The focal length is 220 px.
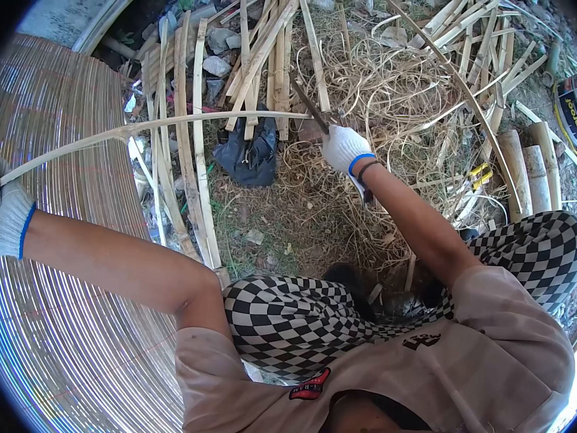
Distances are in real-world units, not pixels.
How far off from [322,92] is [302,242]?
1.391ft

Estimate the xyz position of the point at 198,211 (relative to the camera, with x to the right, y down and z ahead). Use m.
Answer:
(-0.288, -0.014, 0.667)

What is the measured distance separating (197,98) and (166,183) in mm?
314

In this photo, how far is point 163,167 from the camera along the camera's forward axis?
692mm

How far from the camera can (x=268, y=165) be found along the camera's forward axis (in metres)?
0.59

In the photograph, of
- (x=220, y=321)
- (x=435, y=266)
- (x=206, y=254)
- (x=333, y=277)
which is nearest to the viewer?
(x=220, y=321)

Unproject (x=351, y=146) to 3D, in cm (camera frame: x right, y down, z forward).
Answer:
(12.1, -13.5, 39.9)

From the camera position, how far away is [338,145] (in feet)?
1.36

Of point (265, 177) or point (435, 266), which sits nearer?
point (435, 266)

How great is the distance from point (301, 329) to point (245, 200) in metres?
0.45

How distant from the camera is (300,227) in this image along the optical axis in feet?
2.03

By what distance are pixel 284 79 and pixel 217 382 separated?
2.364ft

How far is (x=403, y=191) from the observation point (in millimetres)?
343

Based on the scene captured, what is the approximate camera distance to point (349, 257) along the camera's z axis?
59.5 centimetres

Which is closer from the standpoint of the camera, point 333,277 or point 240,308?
point 240,308

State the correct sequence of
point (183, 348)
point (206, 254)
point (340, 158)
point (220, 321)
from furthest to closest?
1. point (206, 254)
2. point (340, 158)
3. point (220, 321)
4. point (183, 348)

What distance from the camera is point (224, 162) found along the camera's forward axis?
62.6cm

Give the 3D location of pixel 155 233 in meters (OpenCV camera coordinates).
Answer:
(-0.560, 0.072, 0.807)

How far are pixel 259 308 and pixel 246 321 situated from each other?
0.03 m

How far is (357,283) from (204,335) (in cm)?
46.4

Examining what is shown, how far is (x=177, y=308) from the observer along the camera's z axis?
0.812 feet

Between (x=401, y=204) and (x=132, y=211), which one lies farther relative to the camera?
(x=132, y=211)

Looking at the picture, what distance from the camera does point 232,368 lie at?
0.679 feet
